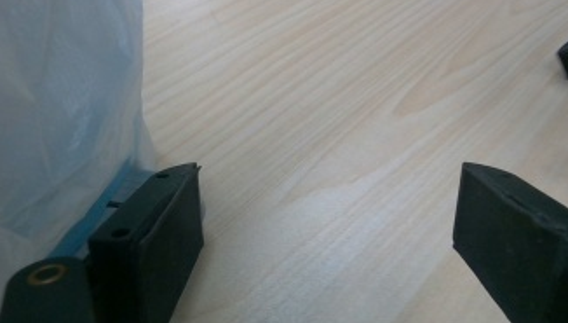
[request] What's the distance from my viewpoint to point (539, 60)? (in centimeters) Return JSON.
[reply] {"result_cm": 24.8}
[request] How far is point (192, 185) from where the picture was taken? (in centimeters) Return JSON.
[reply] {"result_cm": 9.3}
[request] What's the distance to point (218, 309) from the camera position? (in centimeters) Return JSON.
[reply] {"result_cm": 15.7}
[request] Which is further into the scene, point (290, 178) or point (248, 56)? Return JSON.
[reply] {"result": "point (248, 56)"}
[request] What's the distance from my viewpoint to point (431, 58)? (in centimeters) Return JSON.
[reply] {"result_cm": 25.2}
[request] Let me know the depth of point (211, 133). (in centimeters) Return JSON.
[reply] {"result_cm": 21.5}
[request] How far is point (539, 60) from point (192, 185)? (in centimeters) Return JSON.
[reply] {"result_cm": 26.1}
